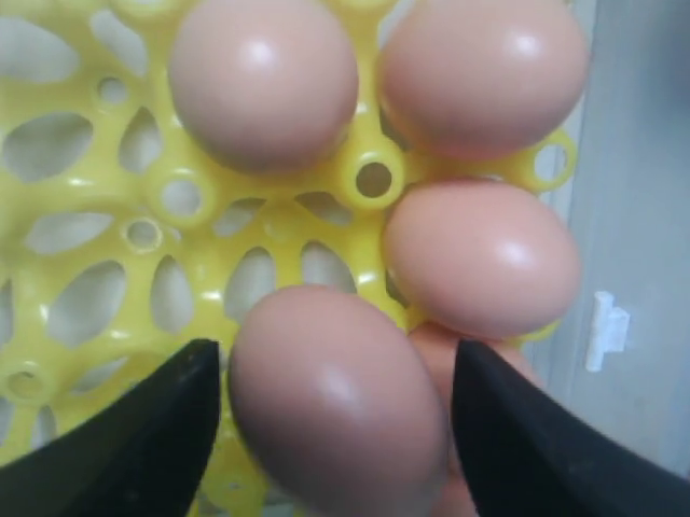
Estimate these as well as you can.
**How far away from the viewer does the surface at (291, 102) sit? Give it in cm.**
10 cm.

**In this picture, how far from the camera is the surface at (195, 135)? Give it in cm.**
11 cm.

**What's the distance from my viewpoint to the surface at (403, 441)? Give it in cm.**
10 cm.

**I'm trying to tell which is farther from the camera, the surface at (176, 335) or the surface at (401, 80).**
The surface at (176, 335).

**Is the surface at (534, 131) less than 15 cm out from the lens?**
Yes.

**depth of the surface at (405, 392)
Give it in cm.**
11 cm.

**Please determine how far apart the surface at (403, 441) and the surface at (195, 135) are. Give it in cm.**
7 cm.

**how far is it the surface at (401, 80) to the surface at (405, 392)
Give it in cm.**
7 cm.

